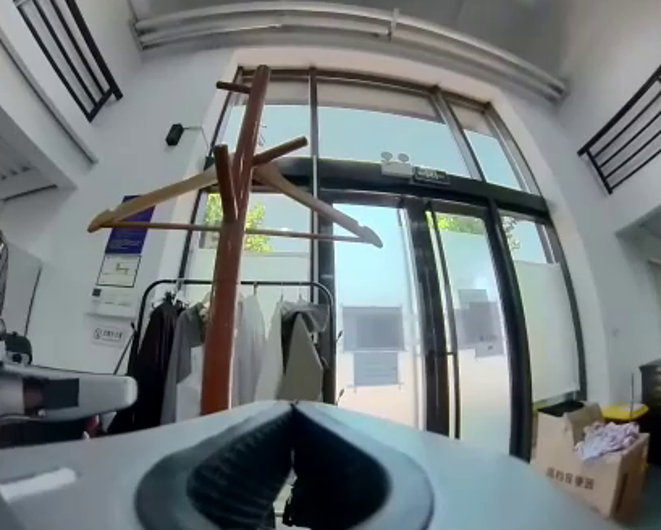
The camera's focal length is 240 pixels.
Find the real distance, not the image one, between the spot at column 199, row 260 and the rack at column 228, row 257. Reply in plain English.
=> distance from the spot at column 199, row 260 to the rack at column 228, row 257 is roughly 4.9 feet
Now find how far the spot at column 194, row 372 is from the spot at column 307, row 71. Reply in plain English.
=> From the spot at column 307, row 71 to the spot at column 194, row 372 it is 10.8 feet.
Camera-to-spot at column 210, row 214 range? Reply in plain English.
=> Judging by eye, the spot at column 210, row 214 is 5.6 feet from the camera.
